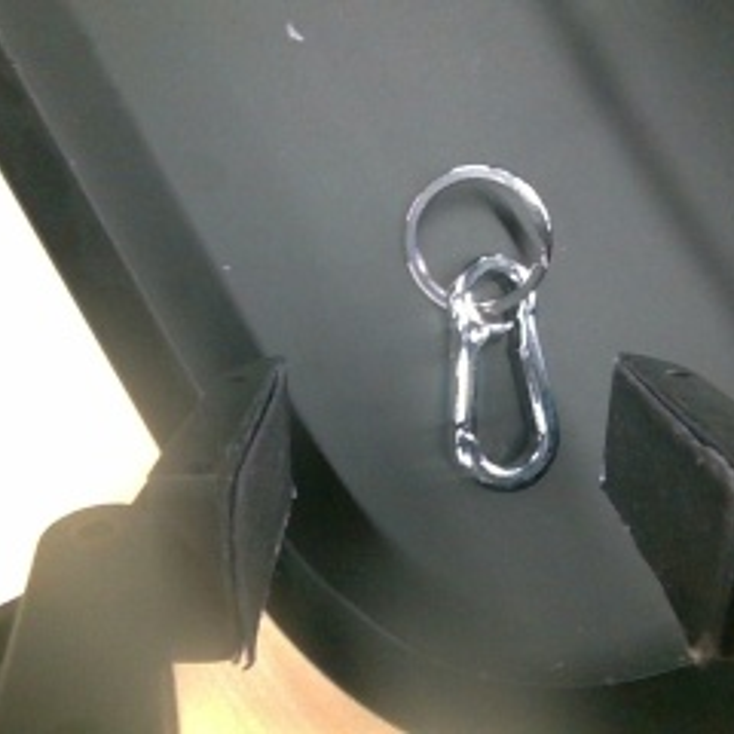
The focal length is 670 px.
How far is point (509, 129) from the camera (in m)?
0.142
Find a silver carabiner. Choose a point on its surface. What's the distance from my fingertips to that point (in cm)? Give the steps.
Where the fingertips would meet: pixel (443, 405), depth ≈ 11.2 cm
Silver carabiner: pixel (484, 328), depth ≈ 14.5 cm
Ahead = object depth - fingertip depth = 14.5 - 11.2 = 3.3 cm
Right of the fingertips ≈ 1.2 cm
Down from the fingertips ≈ -1.5 cm
Straight-line distance = sqrt(ahead^2 + right^2 + down^2) = sqrt(3.3^2 + 1.2^2 + (-1.5)^2) = 3.8 cm
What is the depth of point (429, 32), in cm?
14.1
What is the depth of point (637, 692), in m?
0.147
